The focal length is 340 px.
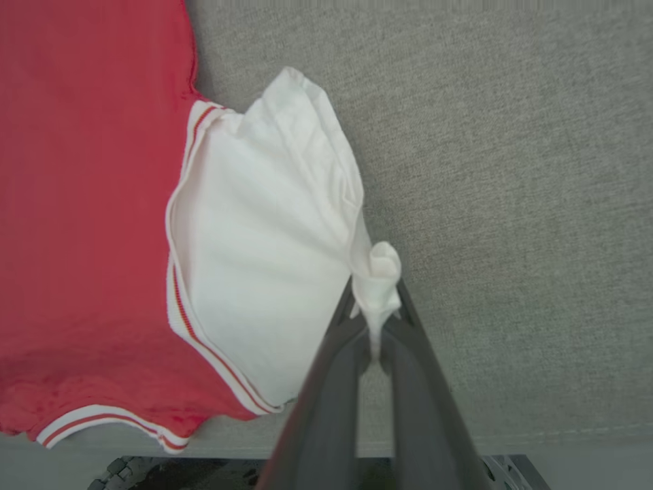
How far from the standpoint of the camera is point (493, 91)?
0.13 m

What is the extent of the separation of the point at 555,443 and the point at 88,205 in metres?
0.27

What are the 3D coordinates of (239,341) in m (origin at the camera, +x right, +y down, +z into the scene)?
(-0.036, 0.040, 0.142)

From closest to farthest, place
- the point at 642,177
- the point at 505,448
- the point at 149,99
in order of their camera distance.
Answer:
1. the point at 642,177
2. the point at 505,448
3. the point at 149,99

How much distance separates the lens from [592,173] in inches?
4.56

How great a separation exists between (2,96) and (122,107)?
10.7 cm

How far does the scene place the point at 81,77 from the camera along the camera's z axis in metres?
0.20

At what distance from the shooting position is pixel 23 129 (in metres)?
0.22

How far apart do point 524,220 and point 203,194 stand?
13.3 cm

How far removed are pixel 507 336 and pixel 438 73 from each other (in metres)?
0.11

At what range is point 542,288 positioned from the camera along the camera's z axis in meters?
0.12

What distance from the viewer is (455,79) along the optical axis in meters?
0.13

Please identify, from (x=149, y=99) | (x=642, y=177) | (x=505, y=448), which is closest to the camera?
(x=642, y=177)

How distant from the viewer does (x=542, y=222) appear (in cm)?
12.2

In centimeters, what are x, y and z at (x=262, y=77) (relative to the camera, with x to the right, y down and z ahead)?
(-3.1, -8.3, 16.7)

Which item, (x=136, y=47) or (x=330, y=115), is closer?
(x=330, y=115)

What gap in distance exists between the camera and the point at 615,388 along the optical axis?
11.4cm

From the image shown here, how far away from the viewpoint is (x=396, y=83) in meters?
0.14

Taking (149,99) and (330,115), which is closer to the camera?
(330,115)

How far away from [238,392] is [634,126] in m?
0.20

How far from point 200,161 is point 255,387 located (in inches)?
3.99

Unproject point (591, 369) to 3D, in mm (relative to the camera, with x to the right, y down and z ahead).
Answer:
(102, 49, 117)

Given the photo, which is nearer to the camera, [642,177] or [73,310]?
[642,177]
